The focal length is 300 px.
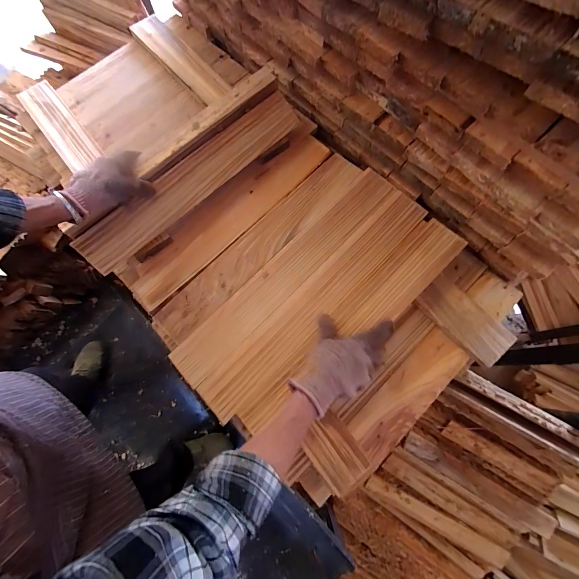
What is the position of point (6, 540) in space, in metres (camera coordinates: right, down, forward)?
(-0.191, 0.169, 0.203)

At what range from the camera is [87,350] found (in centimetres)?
104.3

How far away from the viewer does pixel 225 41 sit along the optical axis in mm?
654

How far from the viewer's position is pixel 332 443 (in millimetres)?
476

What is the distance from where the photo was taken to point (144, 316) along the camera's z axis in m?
1.098

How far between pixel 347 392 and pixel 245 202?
1.270 feet

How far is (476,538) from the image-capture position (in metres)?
1.164

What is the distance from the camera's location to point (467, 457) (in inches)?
45.41

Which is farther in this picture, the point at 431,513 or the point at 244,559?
the point at 431,513

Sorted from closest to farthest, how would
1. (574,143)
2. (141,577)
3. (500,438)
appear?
(141,577) < (574,143) < (500,438)

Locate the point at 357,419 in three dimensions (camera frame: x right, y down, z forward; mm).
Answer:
(112, 215, 510)

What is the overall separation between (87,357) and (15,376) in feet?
1.686

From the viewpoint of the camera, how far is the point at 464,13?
12.69 inches

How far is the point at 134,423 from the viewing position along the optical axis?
1041 millimetres

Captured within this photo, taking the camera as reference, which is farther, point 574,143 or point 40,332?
point 40,332

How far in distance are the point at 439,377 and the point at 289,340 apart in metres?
0.259

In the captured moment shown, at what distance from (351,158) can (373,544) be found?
4.700ft

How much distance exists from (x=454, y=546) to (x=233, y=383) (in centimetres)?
128.8

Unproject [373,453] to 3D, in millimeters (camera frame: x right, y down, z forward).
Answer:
(133, 259, 490)

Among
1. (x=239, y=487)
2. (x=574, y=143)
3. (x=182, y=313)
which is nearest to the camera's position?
(x=239, y=487)

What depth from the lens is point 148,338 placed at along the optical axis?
3.578ft

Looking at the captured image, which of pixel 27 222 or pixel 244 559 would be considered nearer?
pixel 27 222

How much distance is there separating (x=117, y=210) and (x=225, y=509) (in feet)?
1.515
